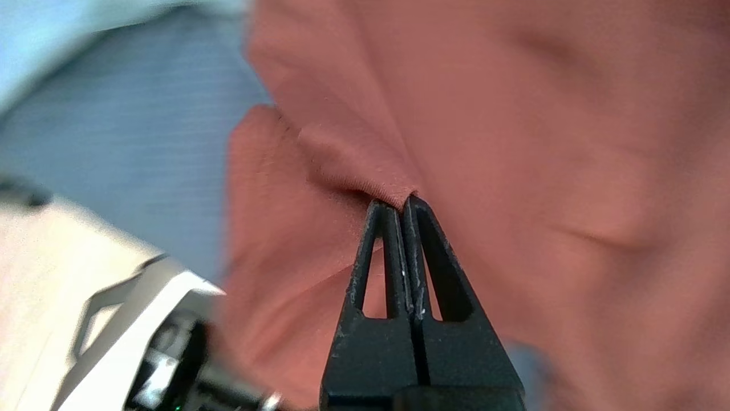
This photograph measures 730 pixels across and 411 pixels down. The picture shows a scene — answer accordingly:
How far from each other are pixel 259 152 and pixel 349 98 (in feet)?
0.177

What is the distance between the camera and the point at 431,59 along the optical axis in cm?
15.7

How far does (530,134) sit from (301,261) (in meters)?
0.113

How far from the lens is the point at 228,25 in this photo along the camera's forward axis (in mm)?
196

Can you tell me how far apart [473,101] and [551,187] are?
4.9 centimetres

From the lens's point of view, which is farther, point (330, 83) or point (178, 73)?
point (178, 73)

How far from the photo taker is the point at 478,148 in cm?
15.8

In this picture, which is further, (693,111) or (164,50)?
(164,50)

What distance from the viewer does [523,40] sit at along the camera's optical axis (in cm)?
15.0

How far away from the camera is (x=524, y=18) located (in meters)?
0.148

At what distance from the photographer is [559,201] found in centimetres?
15.5

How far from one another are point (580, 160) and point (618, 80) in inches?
1.31

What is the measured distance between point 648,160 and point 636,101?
0.024m

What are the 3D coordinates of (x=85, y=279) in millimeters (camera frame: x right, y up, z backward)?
(-776, -198, -1003)

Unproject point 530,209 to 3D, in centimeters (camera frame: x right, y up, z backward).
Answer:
(7.0, -0.1, -15.7)

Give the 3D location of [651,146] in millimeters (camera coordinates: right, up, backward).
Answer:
(114, 24, -145)

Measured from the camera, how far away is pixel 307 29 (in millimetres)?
154

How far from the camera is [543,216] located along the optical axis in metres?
0.158

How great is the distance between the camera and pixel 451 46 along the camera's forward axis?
0.155m

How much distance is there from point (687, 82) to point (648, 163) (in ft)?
0.105

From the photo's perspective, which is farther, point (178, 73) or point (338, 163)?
point (178, 73)
